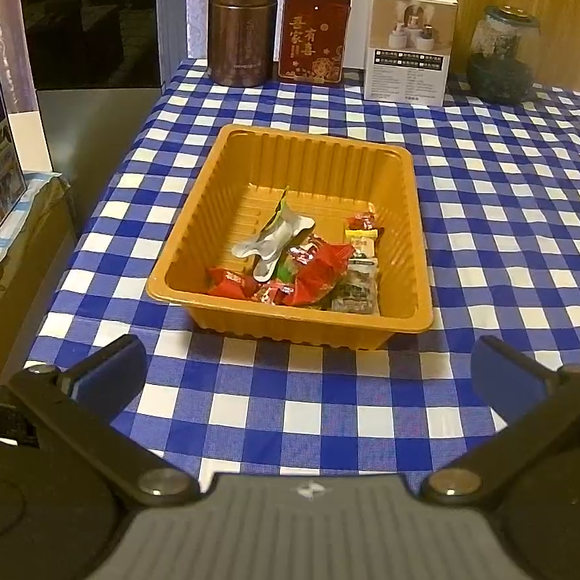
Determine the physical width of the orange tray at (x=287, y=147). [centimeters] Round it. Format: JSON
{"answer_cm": 22}
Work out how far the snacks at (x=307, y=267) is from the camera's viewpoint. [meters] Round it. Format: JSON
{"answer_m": 0.42}
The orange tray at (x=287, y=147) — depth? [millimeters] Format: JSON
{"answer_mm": 561}
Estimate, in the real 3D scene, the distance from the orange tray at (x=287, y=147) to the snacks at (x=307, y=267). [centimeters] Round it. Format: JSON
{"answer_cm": 19}
